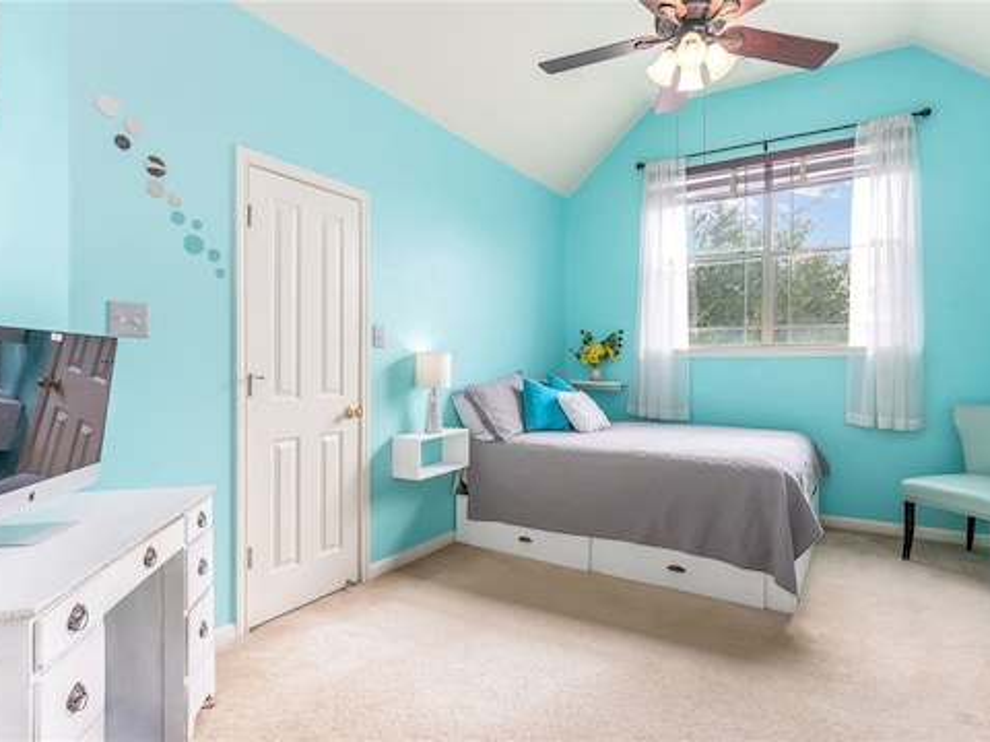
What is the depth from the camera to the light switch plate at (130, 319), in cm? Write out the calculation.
Edges: (106, 319), (149, 319)
Physical span across the line of sight ≈ 15.3 cm
Span in the image = 149 - 106 = 43 px
Focal length ≈ 520 px
Distance = focal length * physical span / span in the image = 520 * 15.3 / 43 = 185.0 cm
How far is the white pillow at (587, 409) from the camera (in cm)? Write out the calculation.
Edges: (557, 392), (610, 426)
Physical span across the line of sight ≈ 42.3 cm
Span in the image = sqrt((610 - 557)^2 + (426 - 392)^2) = 63 px
Distance = focal length * physical span / span in the image = 520 * 42.3 / 63 = 349.1 cm
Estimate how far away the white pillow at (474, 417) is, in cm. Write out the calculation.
Edges: (454, 393), (488, 441)
Physical span across the line of sight ≈ 37.6 cm
Span in the image = sqrt((488 - 454)^2 + (441 - 393)^2) = 59 px
Distance = focal length * physical span / span in the image = 520 * 37.6 / 59 = 331.4 cm
